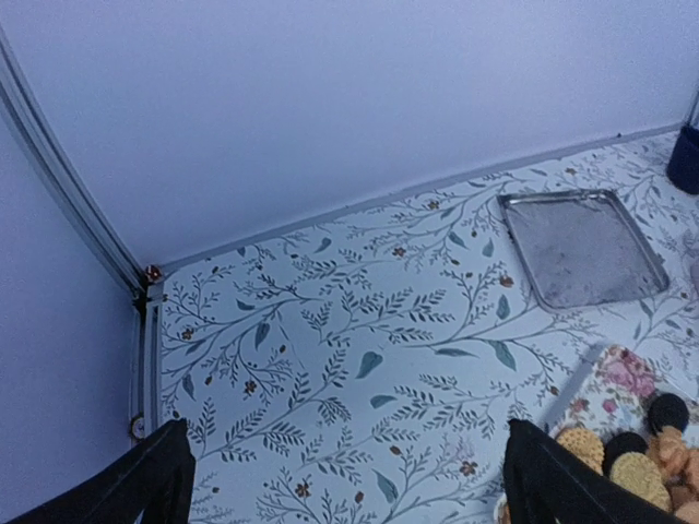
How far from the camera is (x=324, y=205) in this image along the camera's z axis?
1.645 feet

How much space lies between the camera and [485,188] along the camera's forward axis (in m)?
0.48

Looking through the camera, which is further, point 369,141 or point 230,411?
point 369,141

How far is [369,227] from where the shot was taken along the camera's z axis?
46.1 centimetres

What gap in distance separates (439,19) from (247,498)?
0.52 meters

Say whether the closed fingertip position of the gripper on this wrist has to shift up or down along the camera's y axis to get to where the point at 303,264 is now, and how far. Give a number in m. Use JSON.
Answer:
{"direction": "up", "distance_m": 0.043}

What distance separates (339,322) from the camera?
0.38 metres

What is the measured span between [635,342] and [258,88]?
1.583ft

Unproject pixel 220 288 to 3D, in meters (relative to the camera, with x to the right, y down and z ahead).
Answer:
(-0.152, 0.038, 0.428)

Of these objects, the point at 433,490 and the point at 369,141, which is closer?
the point at 433,490

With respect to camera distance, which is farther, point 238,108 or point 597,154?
point 597,154

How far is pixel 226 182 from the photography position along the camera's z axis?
43.4 cm

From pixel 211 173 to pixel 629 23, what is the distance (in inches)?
26.70

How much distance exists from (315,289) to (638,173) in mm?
543

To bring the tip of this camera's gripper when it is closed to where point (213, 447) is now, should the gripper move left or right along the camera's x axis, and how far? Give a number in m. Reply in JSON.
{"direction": "left", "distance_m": 0.124}

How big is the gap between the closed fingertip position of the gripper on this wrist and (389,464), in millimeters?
220

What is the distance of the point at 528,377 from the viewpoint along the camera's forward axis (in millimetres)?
305

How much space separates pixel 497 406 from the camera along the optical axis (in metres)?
0.29

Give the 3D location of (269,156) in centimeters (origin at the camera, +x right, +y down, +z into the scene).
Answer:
(-9.3, -12.0, 42.9)

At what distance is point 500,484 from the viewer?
0.809 ft

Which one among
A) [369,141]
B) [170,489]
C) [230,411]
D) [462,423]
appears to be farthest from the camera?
[369,141]

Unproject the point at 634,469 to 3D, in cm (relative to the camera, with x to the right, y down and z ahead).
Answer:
(22.7, 16.8, 19.9)

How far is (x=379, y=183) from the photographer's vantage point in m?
0.50

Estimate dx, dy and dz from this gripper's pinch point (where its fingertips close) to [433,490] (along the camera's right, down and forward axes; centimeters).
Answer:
(6.9, 13.7, 16.1)

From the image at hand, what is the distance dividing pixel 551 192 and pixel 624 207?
0.11 m

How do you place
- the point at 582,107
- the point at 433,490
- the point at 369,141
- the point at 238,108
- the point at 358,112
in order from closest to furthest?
1. the point at 433,490
2. the point at 238,108
3. the point at 358,112
4. the point at 369,141
5. the point at 582,107

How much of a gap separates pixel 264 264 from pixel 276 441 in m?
0.21
